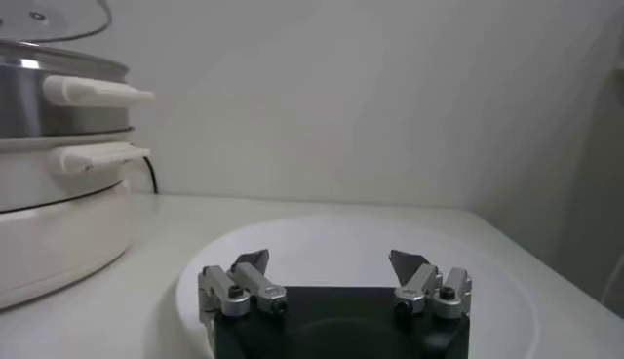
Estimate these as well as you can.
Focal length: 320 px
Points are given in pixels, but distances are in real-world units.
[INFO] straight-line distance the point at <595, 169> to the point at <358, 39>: 52 cm
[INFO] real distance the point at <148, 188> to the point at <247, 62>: 33 cm
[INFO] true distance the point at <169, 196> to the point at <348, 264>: 43 cm
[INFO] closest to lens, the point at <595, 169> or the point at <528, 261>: the point at <528, 261>
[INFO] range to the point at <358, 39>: 57 cm
